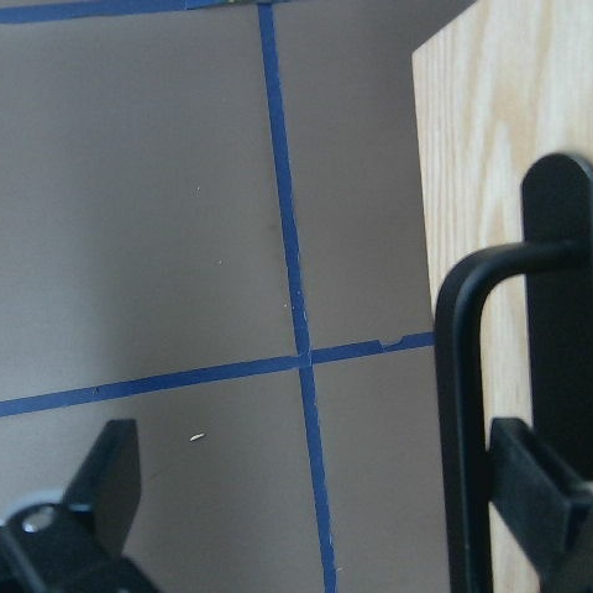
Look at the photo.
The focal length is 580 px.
### Would you need to slide right to line up with the handle located at column 456, row 409? Write 1 for yes and 0 for no.
1

### What's the camera depth reading for the handle located at column 456, row 409? Use m. Round it.
0.13 m

